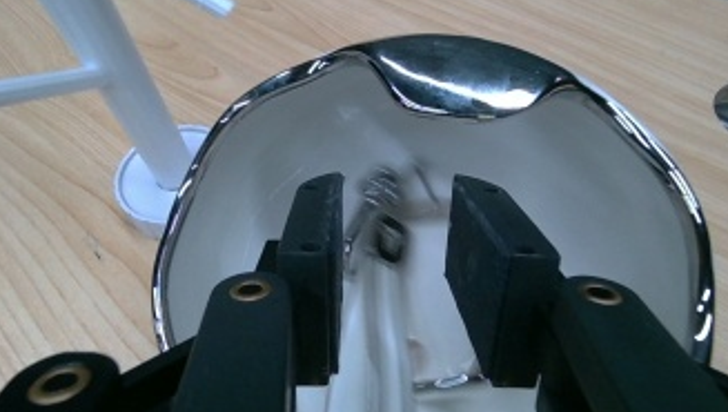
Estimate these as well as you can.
Looking at this photo, what's the depth of the spot at pixel (655, 197)? No need to be exact. Reply in plain English. Answer: Looking through the camera, the spot at pixel (655, 197) is about 11cm away.
I need to know: is the shiny bowl @ (555, 157) over 8cm from the camera? Answer: yep
Along the viewing direction, how far away is the white stand @ (110, 56)? No need to be exact. Reply in plain English. Answer: The white stand @ (110, 56) appears at a camera distance of 16cm.
I'd like the distance from the camera to the spot at pixel (3, 212). No need to be exact. Reply in plain English. Answer: The depth of the spot at pixel (3, 212) is 24cm.
Find the depth of the spot at pixel (546, 67). No need to be exact. Reply in plain English. Answer: From the look of it, the spot at pixel (546, 67) is 11cm from the camera.
Where along the depth axis is the spot at pixel (150, 332), counting from the camera? No need to be exact. Reply in plain English. Answer: From the look of it, the spot at pixel (150, 332) is 20cm from the camera.
Note to self: check how much farther the spot at pixel (14, 168) is from the camera than the spot at pixel (689, 341). No need to be exact. Reply in plain English. Answer: From the viewpoint, the spot at pixel (14, 168) is farther than the spot at pixel (689, 341) by approximately 15cm.
I'd like to know the distance between the spot at pixel (3, 212) and the white stand @ (110, 56). No need to be exact. Reply in plain English. Answer: From the spot at pixel (3, 212) to the white stand @ (110, 56) it is 13cm.
